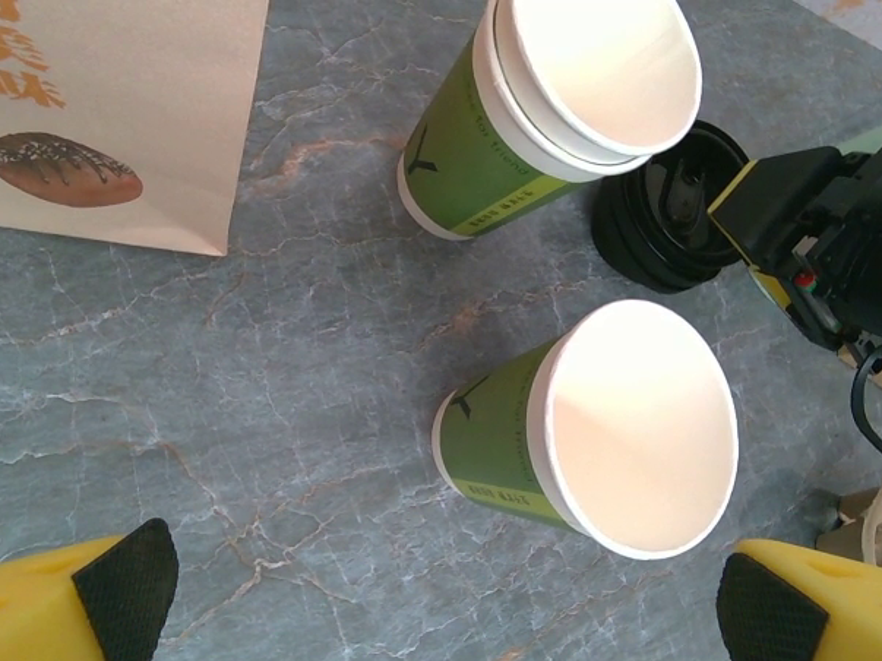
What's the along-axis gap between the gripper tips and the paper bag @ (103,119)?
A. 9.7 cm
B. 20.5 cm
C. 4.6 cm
A

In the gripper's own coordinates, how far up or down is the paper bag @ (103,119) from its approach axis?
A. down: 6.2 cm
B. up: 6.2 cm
B

